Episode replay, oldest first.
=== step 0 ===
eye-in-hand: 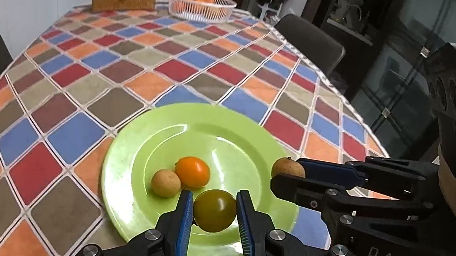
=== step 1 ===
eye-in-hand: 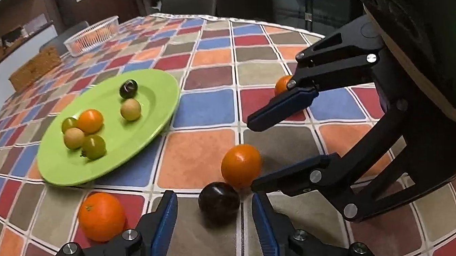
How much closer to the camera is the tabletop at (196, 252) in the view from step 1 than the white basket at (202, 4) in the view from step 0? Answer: 47.0 cm
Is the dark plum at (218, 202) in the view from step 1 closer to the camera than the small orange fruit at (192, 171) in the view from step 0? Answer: yep
